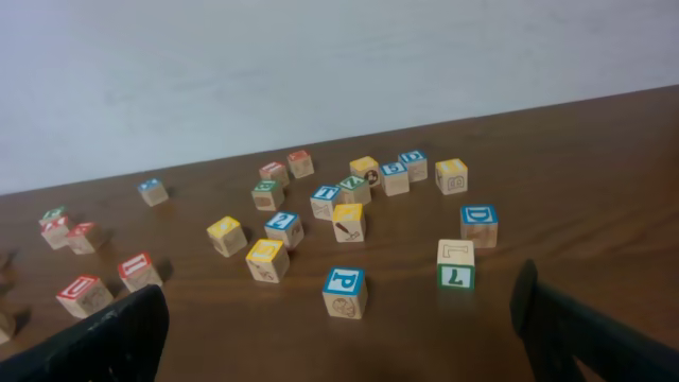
how wide the pineapple-marked cube at (456, 266) is? [cm]
3 cm

When you look at this photo, can you tell me which of the two, the pineapple-marked cube at (456, 266) or the red-lettered cube at (86, 297), is positioned farther away from the camera that took it?
A. the pineapple-marked cube B. the red-lettered cube
B.

Measure the pineapple-marked cube at (456, 266) to the red-lettered cube at (86, 297), straight line.
A. 167 cm B. 77 cm C. 362 cm D. 36 cm
D.

